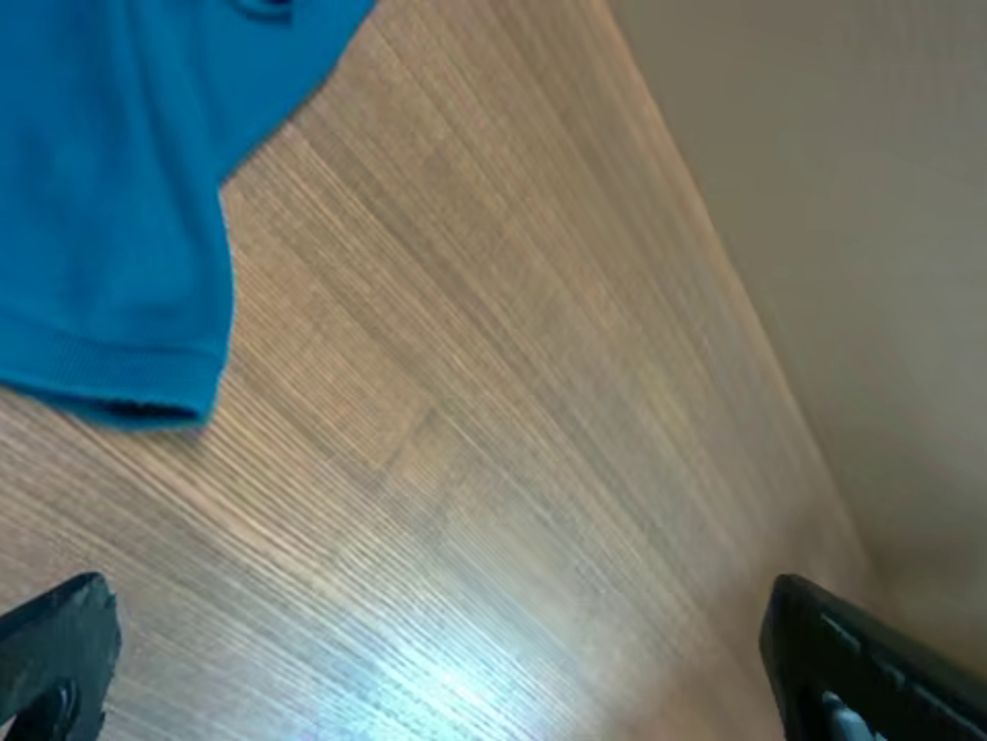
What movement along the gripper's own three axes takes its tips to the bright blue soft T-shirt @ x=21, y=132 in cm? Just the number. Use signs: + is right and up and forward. [-11.8, 5.1, 12.5]
